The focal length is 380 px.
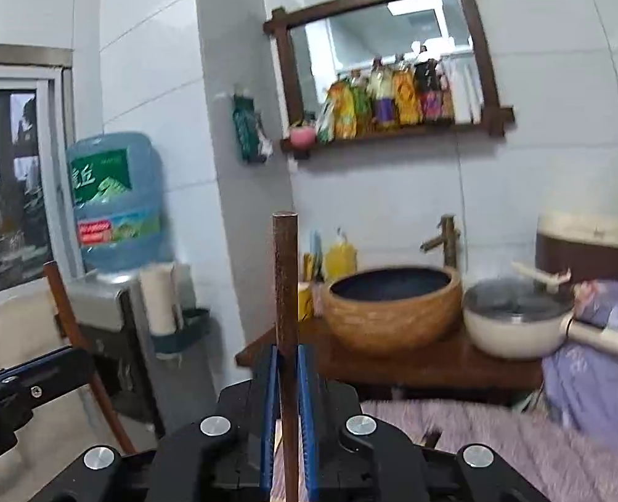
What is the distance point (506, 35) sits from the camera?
919 millimetres

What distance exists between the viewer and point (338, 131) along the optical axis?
1141mm

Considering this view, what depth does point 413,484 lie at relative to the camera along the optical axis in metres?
0.062

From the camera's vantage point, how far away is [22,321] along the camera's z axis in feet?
2.843

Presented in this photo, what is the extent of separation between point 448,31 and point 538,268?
771 millimetres

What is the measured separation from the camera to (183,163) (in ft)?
3.359

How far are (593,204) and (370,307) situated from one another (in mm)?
794

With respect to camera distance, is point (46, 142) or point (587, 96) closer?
point (587, 96)

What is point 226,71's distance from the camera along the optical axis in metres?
1.023

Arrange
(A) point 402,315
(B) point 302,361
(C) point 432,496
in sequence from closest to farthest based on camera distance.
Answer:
(C) point 432,496 < (B) point 302,361 < (A) point 402,315

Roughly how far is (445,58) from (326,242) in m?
0.738

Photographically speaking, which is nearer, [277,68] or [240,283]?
[240,283]

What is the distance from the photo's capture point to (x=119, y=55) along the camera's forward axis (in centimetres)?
106.3

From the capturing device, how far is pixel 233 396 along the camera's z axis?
94 millimetres

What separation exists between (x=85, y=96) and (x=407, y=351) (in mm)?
1301

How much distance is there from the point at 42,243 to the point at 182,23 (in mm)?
817

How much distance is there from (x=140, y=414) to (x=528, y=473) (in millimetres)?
987

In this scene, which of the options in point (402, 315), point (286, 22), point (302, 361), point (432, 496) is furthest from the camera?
point (286, 22)

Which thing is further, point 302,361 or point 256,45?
point 256,45

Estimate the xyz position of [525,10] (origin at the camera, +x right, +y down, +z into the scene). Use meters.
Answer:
(0.689, -0.753, 0.865)

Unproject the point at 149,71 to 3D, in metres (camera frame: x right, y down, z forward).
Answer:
(-0.493, -0.566, 1.017)

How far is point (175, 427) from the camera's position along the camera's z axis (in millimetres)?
992

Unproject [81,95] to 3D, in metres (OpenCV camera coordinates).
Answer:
(-0.783, -0.545, 1.061)
